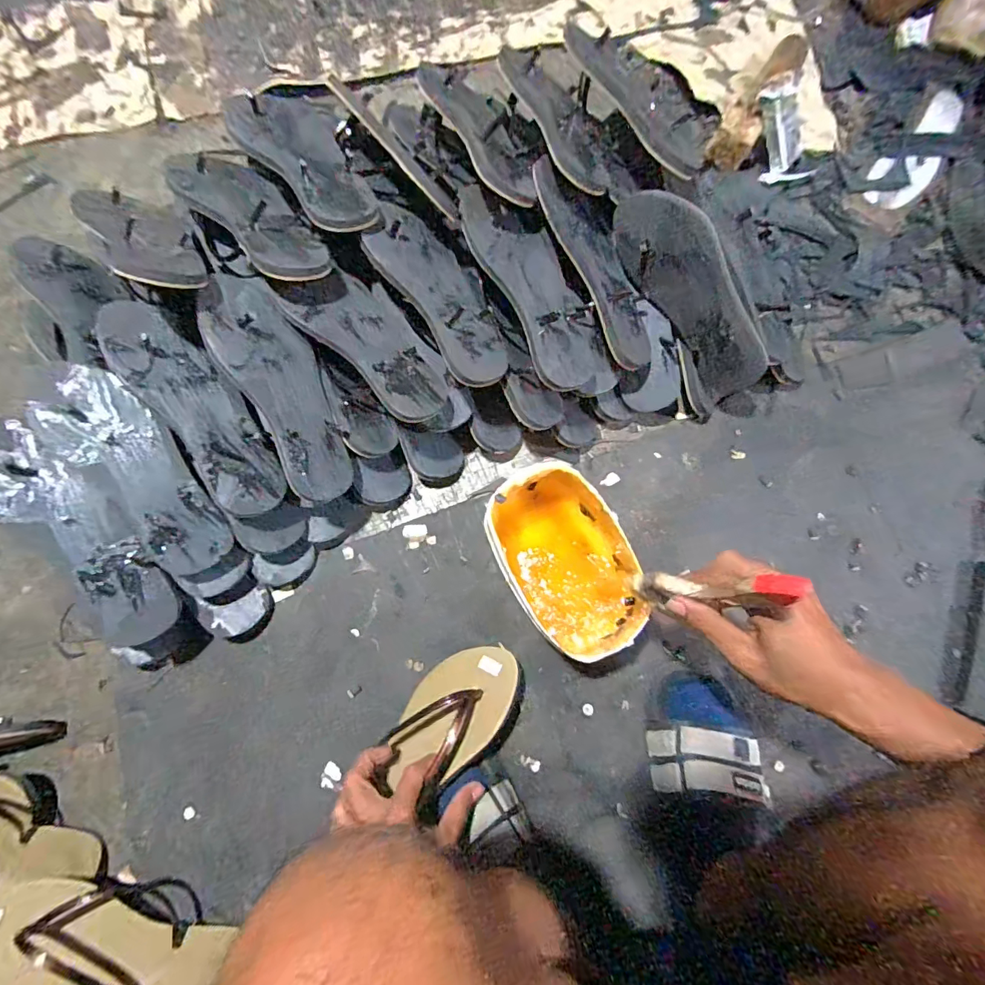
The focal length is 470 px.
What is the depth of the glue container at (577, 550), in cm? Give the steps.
Edge pixels: (522, 469), (614, 655)
Real size ~ 23.2 cm
Size in pixels = sqrt((614 - 522)**2 + (655 - 469)**2) = 208 px
Distance from the camera = focal length * real size / size in pixels = 470 * 23.2 / 208 = 52.4 cm
